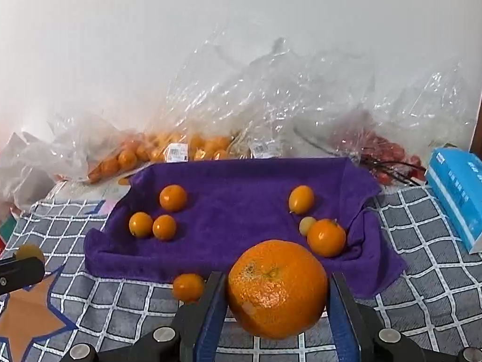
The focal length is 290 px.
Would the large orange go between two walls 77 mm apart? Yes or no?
yes
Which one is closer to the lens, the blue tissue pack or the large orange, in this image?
the large orange
